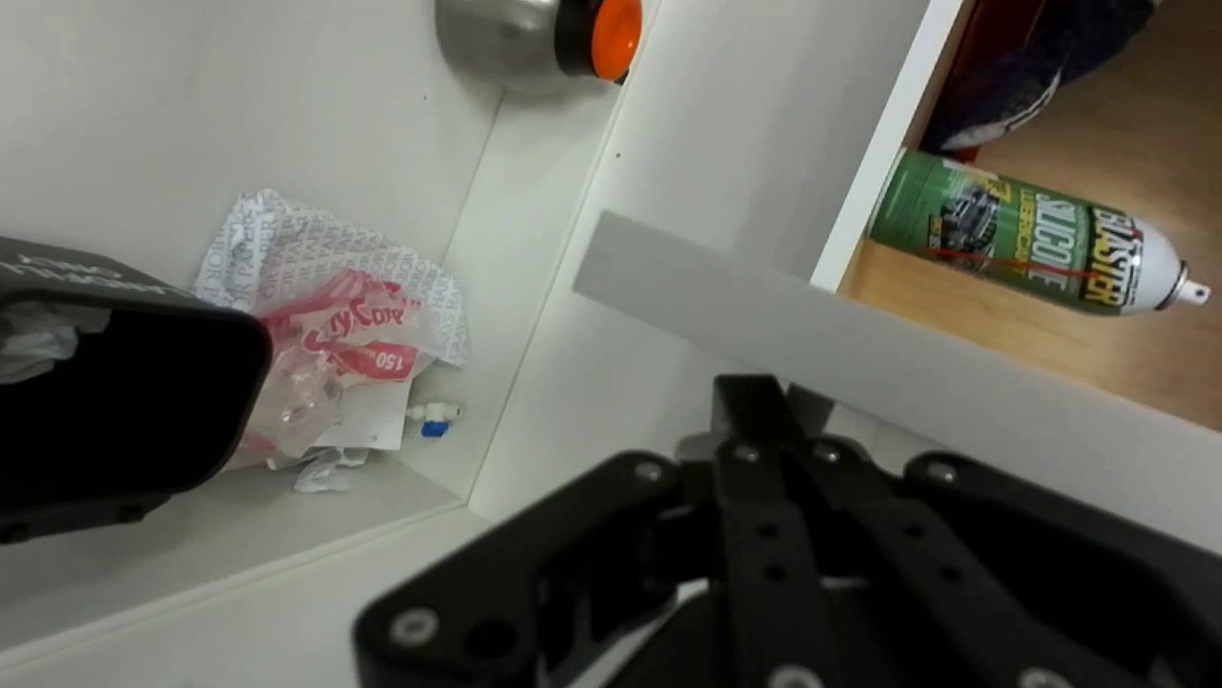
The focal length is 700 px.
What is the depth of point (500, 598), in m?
0.090
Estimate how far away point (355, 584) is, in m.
0.650
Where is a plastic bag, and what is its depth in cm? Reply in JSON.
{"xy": [353, 326], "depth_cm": 65.6}
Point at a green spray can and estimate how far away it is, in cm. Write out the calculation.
Position in the image: (1031, 234)
Edge pixels: (1028, 293), (1062, 194)
Span in pixels = √((1062 − 1028)² + (293 − 194)²) = 105 px
True span ≈ 6.5 cm
Distance from the camera = focal length × true span / span in pixels = 700 × 6.5 / 105 = 43.3 cm
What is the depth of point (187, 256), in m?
0.589
